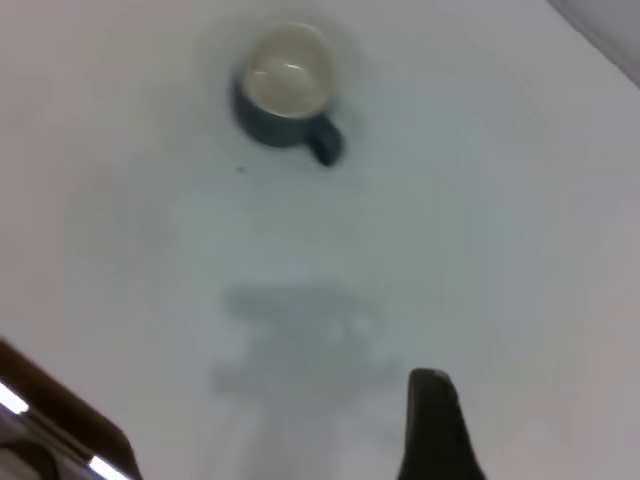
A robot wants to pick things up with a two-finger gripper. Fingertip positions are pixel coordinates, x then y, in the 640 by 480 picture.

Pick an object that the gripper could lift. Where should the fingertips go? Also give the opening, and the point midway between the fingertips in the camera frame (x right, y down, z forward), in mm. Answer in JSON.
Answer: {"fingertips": [[232, 104], [337, 95]], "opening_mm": 90, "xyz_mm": [-24, -123, 515]}

